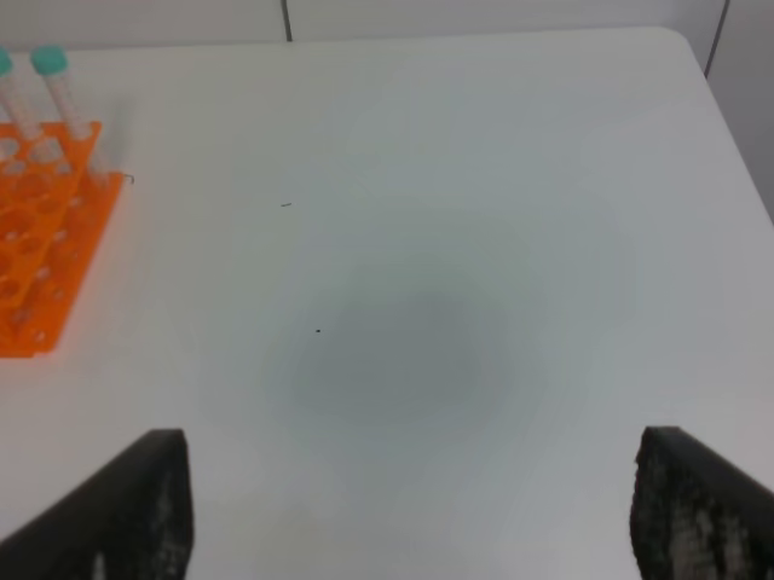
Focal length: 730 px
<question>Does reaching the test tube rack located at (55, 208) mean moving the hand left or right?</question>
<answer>Pretty sure it's left.</answer>
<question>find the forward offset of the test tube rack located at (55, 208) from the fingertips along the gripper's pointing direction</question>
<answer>Roughly 37.0 centimetres.</answer>
